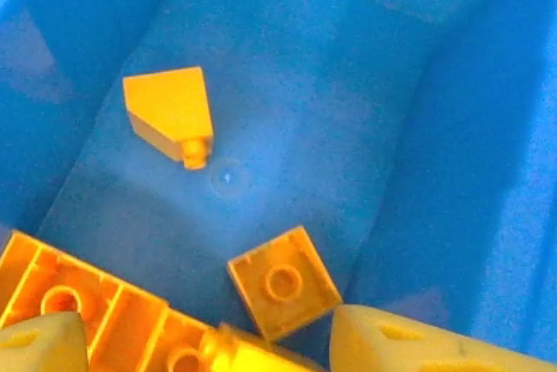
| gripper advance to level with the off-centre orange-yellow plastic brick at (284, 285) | 3.6in. |
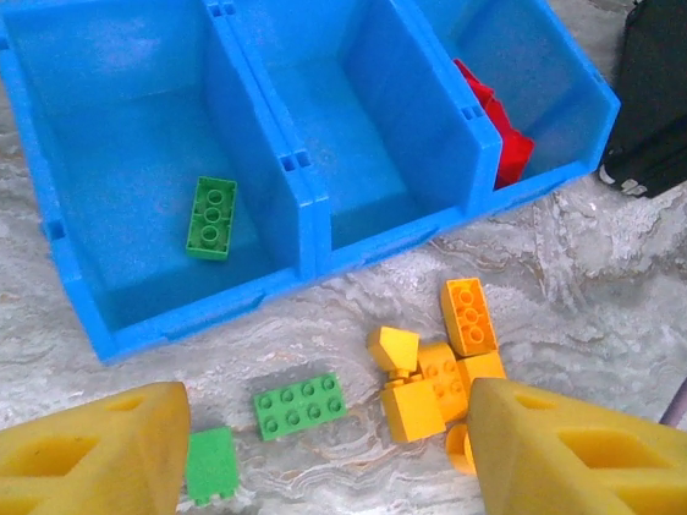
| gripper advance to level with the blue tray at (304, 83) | 16.8in. |
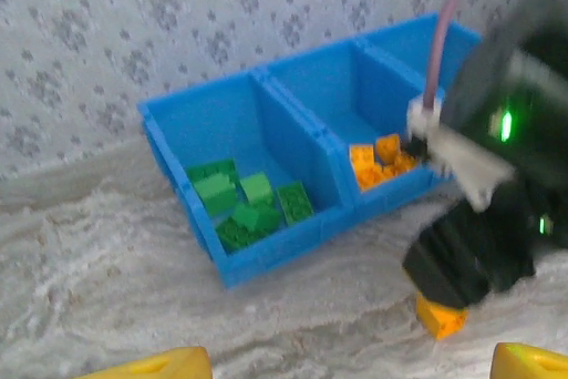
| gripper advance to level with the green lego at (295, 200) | 15.7in. |
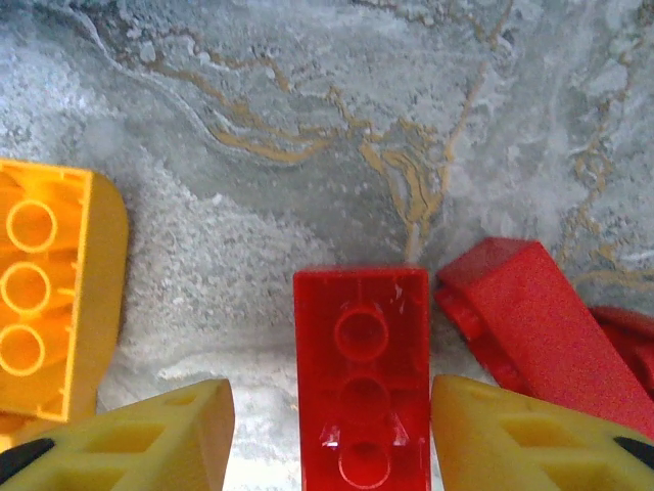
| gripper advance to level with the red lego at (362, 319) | 0.4in. |
